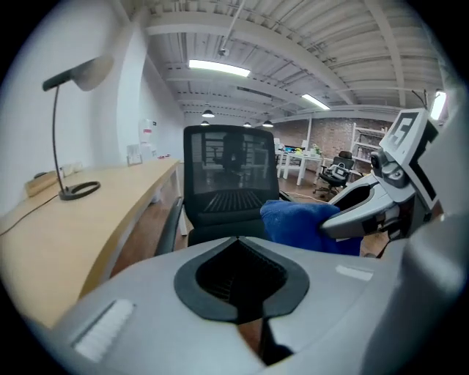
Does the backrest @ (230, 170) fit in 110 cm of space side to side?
Yes.
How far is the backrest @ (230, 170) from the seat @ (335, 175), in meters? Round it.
approx 2.49 m
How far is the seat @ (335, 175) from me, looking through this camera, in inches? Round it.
It's roughly 72 in from the lens.
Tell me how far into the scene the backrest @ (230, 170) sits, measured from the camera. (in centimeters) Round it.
Approximately 54 cm.
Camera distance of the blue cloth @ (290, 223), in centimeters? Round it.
Its depth is about 14 cm.
